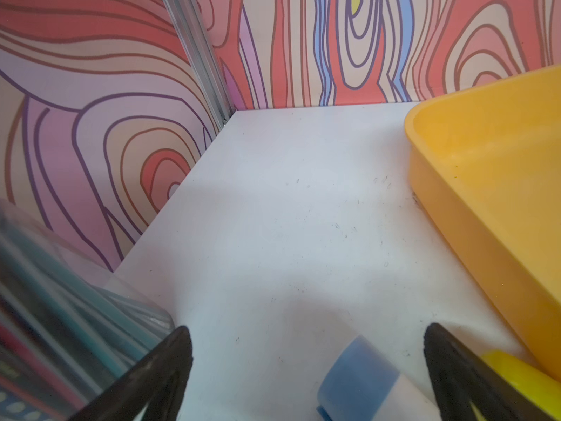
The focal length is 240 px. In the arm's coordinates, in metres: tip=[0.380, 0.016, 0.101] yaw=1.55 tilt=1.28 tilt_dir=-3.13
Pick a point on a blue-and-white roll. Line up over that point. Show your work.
Blue-and-white roll: at (357, 372)
Where the gripper would land: (317, 378)
Gap right in the picture ≈ 0.023 m
Gap up in the picture ≈ 0.000 m
Picture right, in the arm's axes = (cos(yaw), sin(yaw)) = (cos(1.55), sin(1.55)) = (0.021, 1.000)
Picture up, in the arm's axes = (-sin(yaw), cos(yaw)) = (-1.000, 0.021)
Move = gap right × picture right + gap up × picture up = 0.023 × (0.021, 1.000) + 0.000 × (-1.000, 0.021) = (0.000, 0.023) m
Target = tip + move = (0.380, 0.016) + (0.000, 0.023) = (0.380, 0.039) m
Length of the move = √(0.000² + 0.023²) = 0.023 m
Lined up already (within 0.02 m)? 0.023 ≥ 0.02, so no
